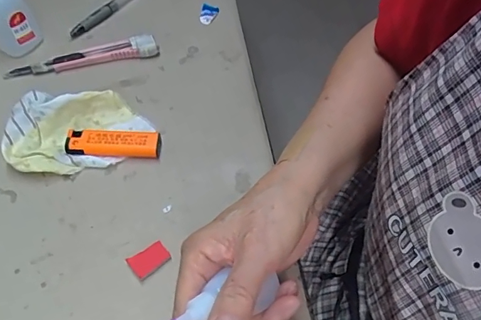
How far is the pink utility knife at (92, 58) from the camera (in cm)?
44.7
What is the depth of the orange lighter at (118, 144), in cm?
39.1
